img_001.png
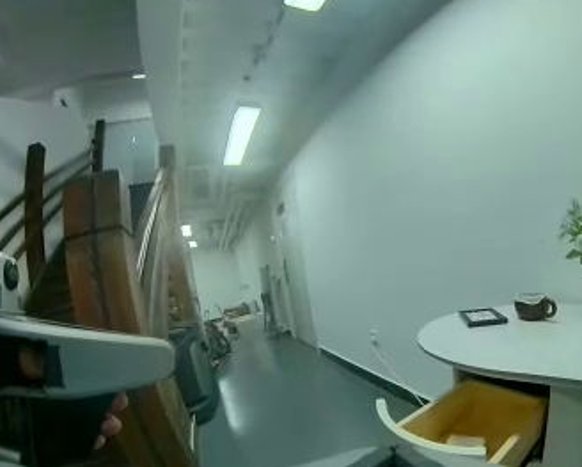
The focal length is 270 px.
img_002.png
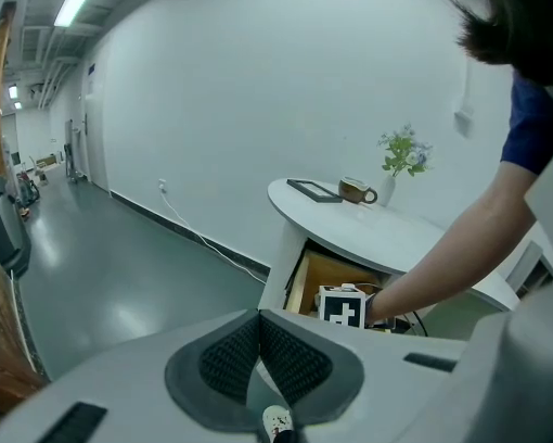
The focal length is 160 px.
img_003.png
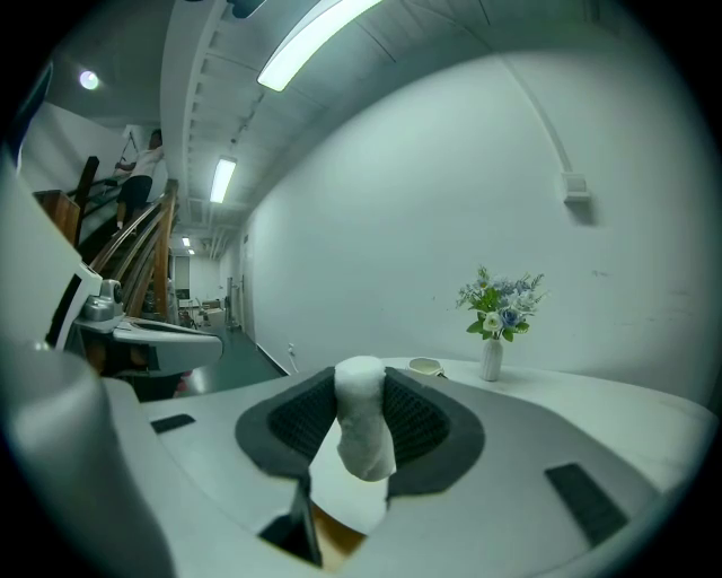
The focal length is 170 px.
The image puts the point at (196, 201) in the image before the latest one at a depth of 1.09 m.
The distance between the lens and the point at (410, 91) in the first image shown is 1.31 m.
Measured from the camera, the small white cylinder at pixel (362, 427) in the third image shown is 0.09 m away.
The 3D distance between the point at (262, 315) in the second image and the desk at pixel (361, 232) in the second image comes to 0.31 m.
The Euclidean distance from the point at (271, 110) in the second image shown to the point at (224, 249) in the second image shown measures 0.95 m.
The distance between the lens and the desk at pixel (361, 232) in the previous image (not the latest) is 0.33 m.
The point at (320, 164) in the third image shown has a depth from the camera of 1.11 m.
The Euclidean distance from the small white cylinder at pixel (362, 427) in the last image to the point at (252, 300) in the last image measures 2.72 m.
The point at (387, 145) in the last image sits 0.73 m from the camera.
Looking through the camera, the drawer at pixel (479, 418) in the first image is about 0.43 m away.
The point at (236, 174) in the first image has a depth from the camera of 3.83 m.
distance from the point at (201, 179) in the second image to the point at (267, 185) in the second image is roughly 0.47 m
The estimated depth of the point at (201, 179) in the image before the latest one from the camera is 1.01 m.
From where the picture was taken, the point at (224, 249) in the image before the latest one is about 1.17 m away.
